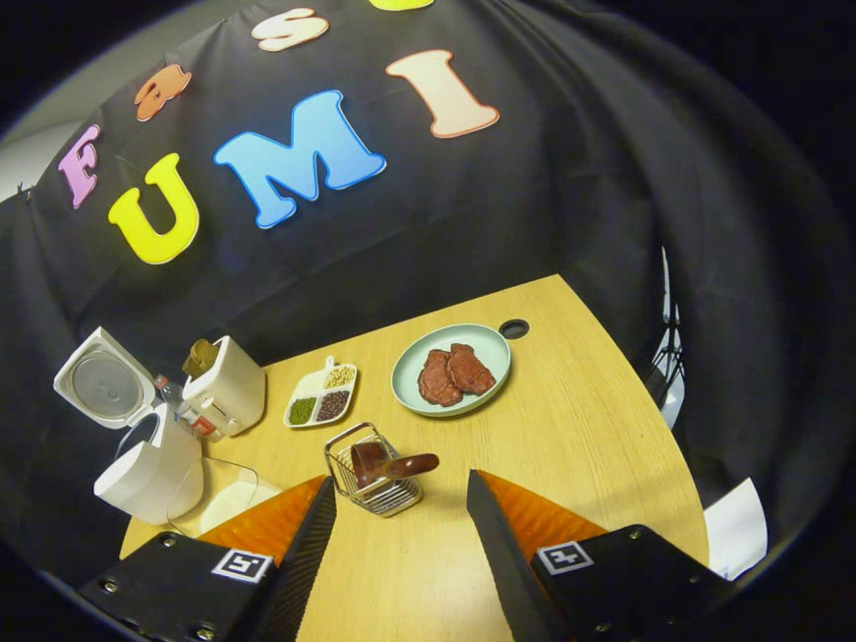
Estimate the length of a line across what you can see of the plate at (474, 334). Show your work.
Actual span ~ 20.3 cm
Opposite edges: (397, 398), (507, 343)
Apparent span = sqrt((507 - 397)**2 + (398 - 343)**2) = 123 px
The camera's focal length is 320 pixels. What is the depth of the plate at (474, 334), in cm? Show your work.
Depth = focal length * actual span / apparent span = 320 * 20.3 / 123 = 52.8 cm
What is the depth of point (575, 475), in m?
0.288
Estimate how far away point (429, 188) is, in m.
0.575
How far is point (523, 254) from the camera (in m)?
0.650
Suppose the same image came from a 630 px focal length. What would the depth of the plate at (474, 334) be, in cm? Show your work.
Depth = focal length * actual span / apparent span = 630 * 20.3 / 123 = 104.0 cm
